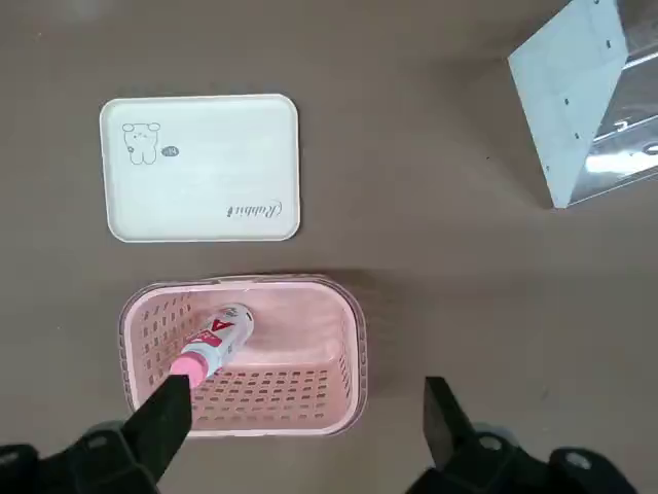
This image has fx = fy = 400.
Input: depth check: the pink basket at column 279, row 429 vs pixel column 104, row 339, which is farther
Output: pixel column 104, row 339
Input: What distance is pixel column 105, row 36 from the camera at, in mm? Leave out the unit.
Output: 603
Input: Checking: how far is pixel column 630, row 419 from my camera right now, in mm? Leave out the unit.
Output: 643
